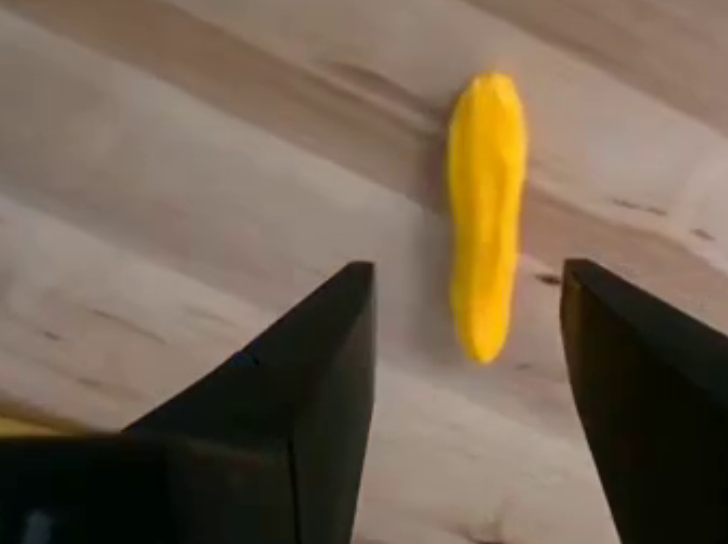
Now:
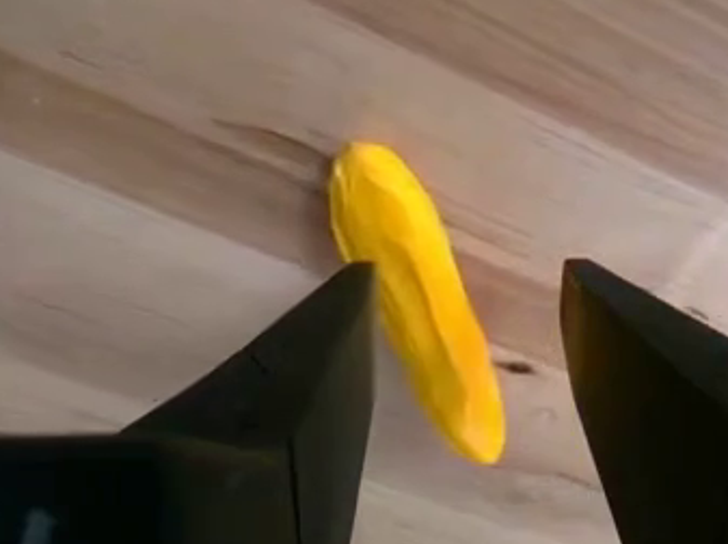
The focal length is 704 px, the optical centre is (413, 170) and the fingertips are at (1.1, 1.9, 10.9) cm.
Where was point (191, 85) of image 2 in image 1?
[310, 33]
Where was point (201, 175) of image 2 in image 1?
[314, 107]
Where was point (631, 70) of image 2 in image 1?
[642, 23]
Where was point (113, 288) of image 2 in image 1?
[237, 201]
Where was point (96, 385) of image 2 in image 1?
[217, 287]
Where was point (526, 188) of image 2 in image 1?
[562, 119]
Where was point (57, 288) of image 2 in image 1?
[192, 199]
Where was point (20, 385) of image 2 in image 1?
[154, 283]
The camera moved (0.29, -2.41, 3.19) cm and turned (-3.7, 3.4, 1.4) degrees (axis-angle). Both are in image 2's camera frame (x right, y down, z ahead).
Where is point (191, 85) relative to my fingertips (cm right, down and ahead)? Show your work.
In image 1: (310, 33)
Lens distortion: small
Without the rotation = (310, 33) rotated by (3.7, -3.4, -1.4) degrees = (261, -13)
Parallax in y = -13 − 85 = -98 px
Pixels from centre = -13 − 170 = -183 px
Depth = (focal length × move down − pixels from centre × move ahead) ÷ parallax = (704 × (-2.41) − (-183) × 3.19) ÷ (-98) = (-1696.64 − (-583.77)) ÷ (-98) = -1112.87 ÷ (-98) = 11.4 cm
Right of the camera = (x − centre x) × depth ÷ focal length = (191 − 413) × 11.4 ÷ 704 = -3.6 cm
Down from the camera = (y − centre y) × depth ÷ focal length = (85 − 170) × 11.4 ÷ 704 = -1.4 cm
Offset = (right, down, depth) − fingertips = (-3.6, -1.4, 11.4) − (1.1, 1.9, 10.9) = (-4.7, -3.3, 0.5) cm
Between the fingers? no
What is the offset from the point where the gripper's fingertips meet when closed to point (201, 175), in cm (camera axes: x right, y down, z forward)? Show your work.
In image 1: (314, 107)
Lens distortion: small
Without the rotation = (314, 107) rotated by (3.7, -3.4, -1.4) degrees = (268, 63)
Parallax in y = 63 − 175 = -112 px
Pixels from centre = 63 − 170 = -107 px
Depth = (focal length × move down − pixels from centre × move ahead) ÷ parallax = (704 × (-2.41) − (-107) × 3.19) ÷ (-112) = (-1696.64 − (-341.33)) ÷ (-112) = -1355.31 ÷ (-112) = 12.1 cm
Right of the camera = (x − centre x) × depth ÷ focal length = (201 − 413) × 12.1 ÷ 704 = -3.6 cm
Down from the camera = (y − centre y) × depth ÷ focal length = (175 − 170) × 12.1 ÷ 704 = 0.1 cm
Offset = (right, down, depth) − fingertips = (-3.6, 0.1, 12.1) − (1.1, 1.9, 10.9) = (-4.7, -1.8, 1.2) cm
Between the fingers? no
